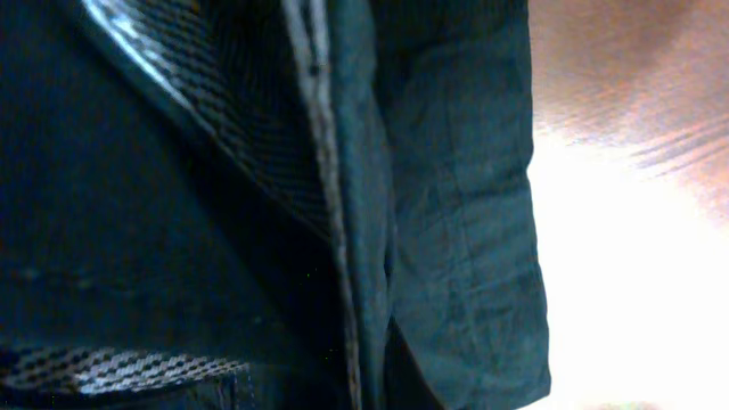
quick q: pixel 158,80 under 9.7 cm from the cam? Answer yes or no.
no
Can you tell me which is farther away, pixel 533,210 or pixel 613,385?
pixel 613,385
depth from camera for pixel 136,26
16.3 cm
